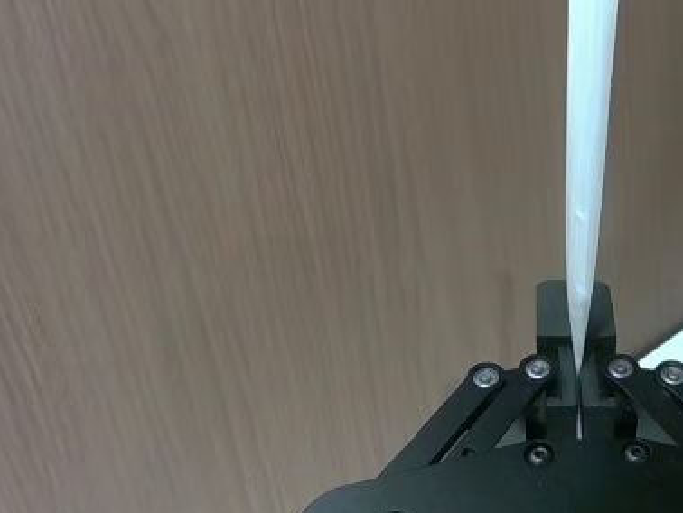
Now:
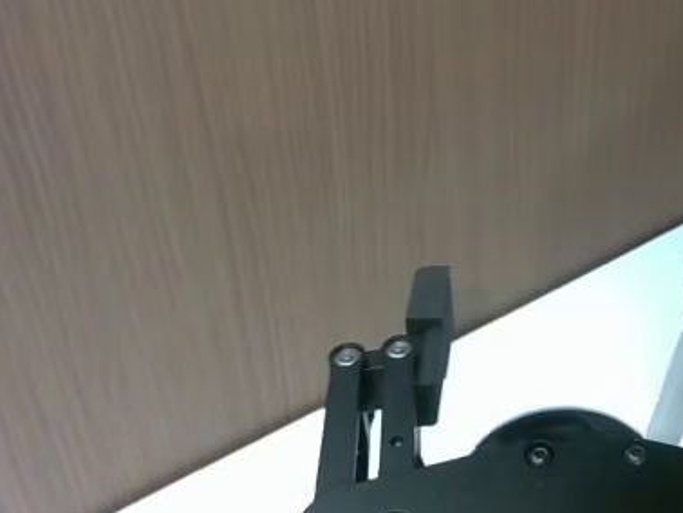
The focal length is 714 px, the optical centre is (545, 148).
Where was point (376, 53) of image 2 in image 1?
[360, 210]
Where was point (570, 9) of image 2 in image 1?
[545, 139]
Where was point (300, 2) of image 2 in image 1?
[282, 175]
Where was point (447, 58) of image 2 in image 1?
[429, 204]
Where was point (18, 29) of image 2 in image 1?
[13, 243]
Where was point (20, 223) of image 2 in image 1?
[18, 428]
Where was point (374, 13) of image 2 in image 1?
[355, 173]
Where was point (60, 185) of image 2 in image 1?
[57, 385]
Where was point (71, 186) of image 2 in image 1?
[68, 385]
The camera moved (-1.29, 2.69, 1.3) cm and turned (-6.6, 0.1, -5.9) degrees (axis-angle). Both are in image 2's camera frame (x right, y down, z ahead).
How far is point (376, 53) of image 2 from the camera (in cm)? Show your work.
In image 1: (360, 210)
Lens distortion: small
Without the rotation = (360, 210) rotated by (6.6, -0.1, 5.9) degrees = (358, 108)
Shift in y = 108 - 53 = 55 px
Pixels from centre = 108 - 148 = -40 px
Depth = (focal length * move down - pixels from centre * move ahead) / shift = (714 * 2.69 - (-40) * 1.3) / 55 = (1920.66 - (-52)) / 55 = 1972.66 / 55 = 35.9 cm
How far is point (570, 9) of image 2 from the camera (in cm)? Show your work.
In image 1: (545, 139)
Lens distortion: small
Without the rotation = (545, 139) rotated by (6.6, -0.1, 5.9) degrees = (549, 56)
Shift in y = 56 - 9 = 47 px
Pixels from centre = 56 - 148 = -92 px
Depth = (focal length * move down - pixels from centre * move ahead) / shift = (714 * 2.69 - (-92) * 1.3) / 47 = (1920.66 - (-119.6)) / 47 = 2040.26 / 47 = 43.4 cm
